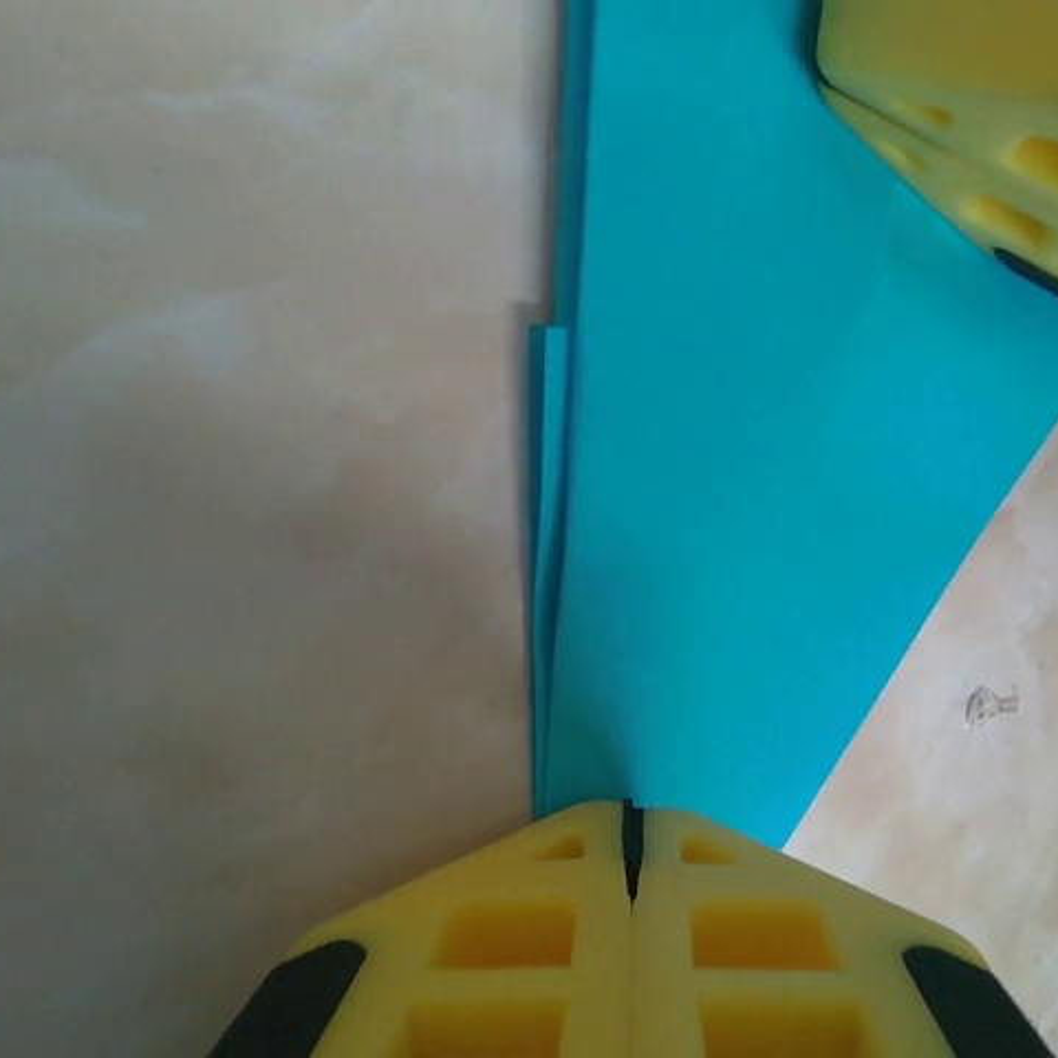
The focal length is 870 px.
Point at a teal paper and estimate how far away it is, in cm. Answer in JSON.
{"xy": [814, 386], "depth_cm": 10.1}
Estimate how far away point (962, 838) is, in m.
0.14
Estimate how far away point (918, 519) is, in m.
0.12
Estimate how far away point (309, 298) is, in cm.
7.0
